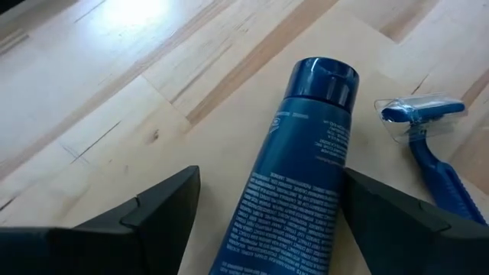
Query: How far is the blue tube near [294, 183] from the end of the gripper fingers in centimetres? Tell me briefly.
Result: I estimate 2.4 cm.
